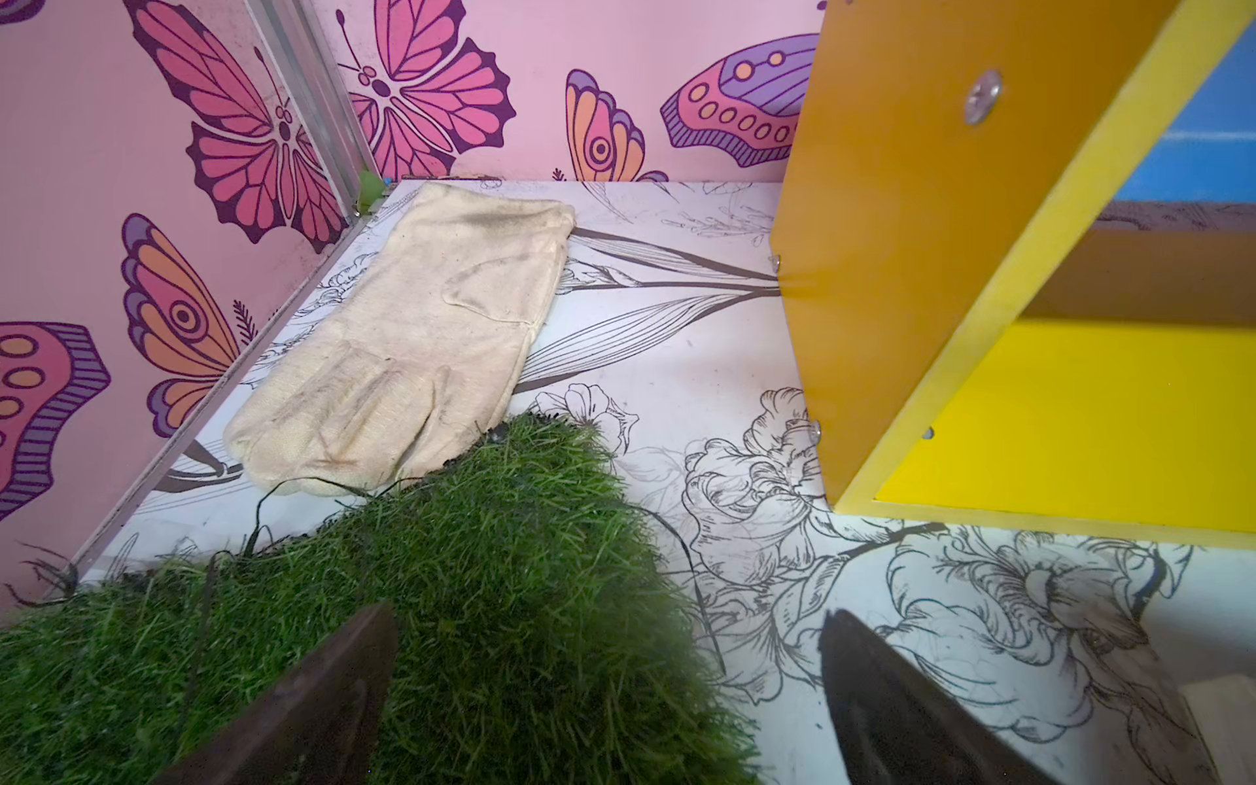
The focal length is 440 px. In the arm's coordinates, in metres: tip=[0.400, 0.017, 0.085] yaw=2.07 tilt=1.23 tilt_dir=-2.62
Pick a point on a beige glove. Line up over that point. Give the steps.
Beige glove: pixel (386, 394)
Spot straight below the gripper: (605, 685)
Error right in the picture: about -0.111 m
Error up in the picture: about 0.124 m
Picture right, in the arm's axes = (cos(yaw), sin(yaw)) = (cos(2.07), sin(2.07)) = (-0.479, 0.878)
Picture up, in the arm's axes = (-sin(yaw), cos(yaw)) = (-0.878, -0.479)
Move = error right * picture right + error up * picture up = -0.111 * (-0.479, 0.878) + 0.124 * (-0.878, -0.479) = (-0.056, -0.157) m
Target = tip + move = (0.400, 0.017) + (-0.056, -0.157) = (0.344, -0.140) m
Distance to move = sqrt((-0.056)^2 + (-0.157)^2) = 0.167 m
Already lined up (within 0.02 m)? 0.167 >= 0.02, so no
